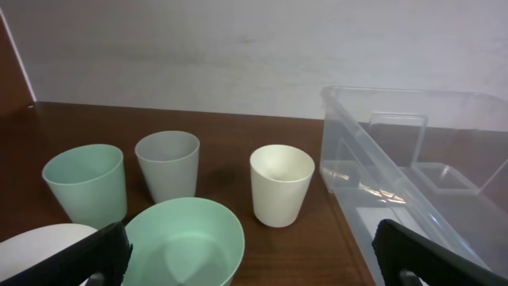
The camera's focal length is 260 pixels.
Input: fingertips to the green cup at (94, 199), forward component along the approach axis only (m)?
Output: Approx. 0.144 metres.
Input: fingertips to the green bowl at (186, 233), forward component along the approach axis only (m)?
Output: Approx. 0.154 metres.
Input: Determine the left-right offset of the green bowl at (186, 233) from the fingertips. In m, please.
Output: 0.080 metres left, approximately.
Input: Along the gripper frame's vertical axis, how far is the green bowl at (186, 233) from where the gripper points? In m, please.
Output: Move 0.155 metres down.
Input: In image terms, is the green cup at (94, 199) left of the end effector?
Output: yes
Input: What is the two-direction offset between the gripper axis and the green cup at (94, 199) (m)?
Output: It's 0.168 metres left and 0.098 metres down.
